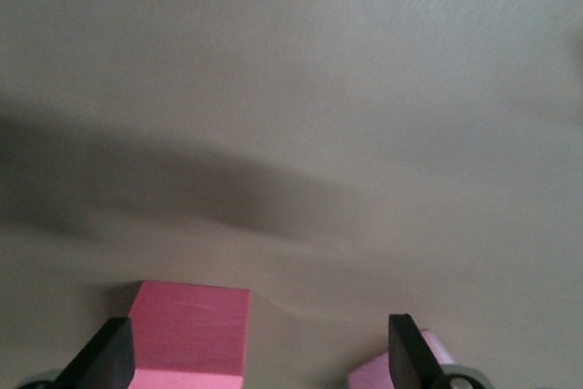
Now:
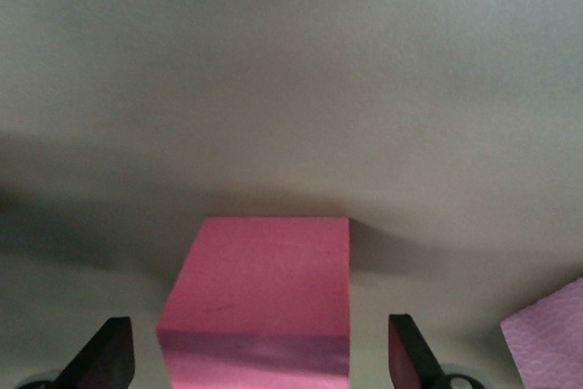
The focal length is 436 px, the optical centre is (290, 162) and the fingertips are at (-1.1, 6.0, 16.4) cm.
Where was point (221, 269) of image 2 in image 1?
[155, 322]
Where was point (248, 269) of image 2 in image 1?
[175, 324]
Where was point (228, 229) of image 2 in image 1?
[160, 292]
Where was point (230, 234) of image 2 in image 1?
[162, 296]
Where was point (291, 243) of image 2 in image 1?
[206, 306]
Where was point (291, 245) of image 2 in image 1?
[206, 308]
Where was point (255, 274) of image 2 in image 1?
[179, 328]
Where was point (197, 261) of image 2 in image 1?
[136, 315]
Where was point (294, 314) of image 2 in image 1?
[205, 362]
